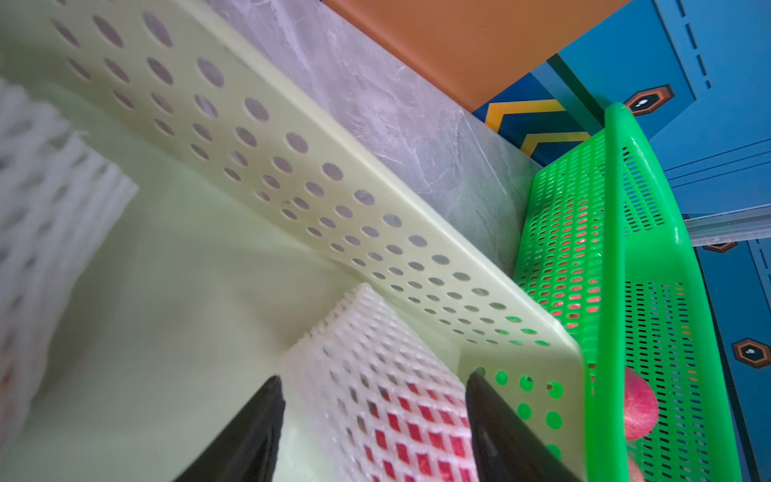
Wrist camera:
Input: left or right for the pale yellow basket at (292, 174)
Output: left
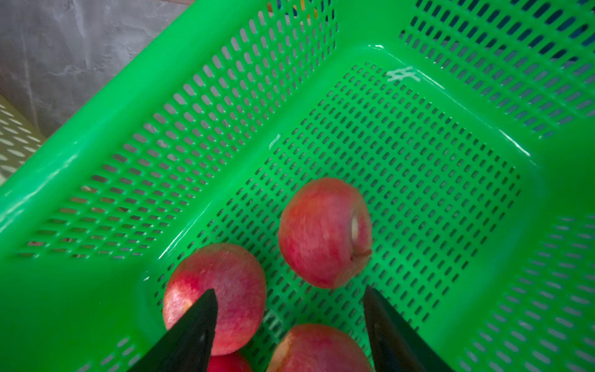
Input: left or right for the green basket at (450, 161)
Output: right
